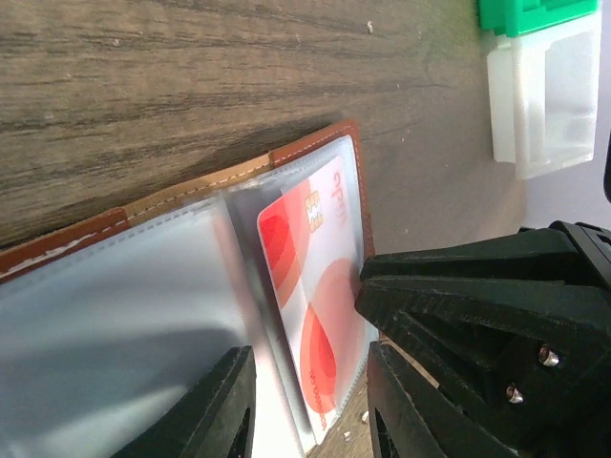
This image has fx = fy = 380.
[INFO] 3D distance between the spot at [263, 150] and the spot at [12, 174] (inches): 2.6
[INFO] 3D distance between the spot at [337, 242] and the spot at [347, 106] (inches): 2.4
[INFO] 3D distance between the spot at [451, 55] and the spot at [561, 379] (inches): 8.8
[INFO] range to the spot at [347, 106] (inches): 6.1
[INFO] the spot at [561, 379] rearward offset from the spot at [12, 174] (inches): 1.8
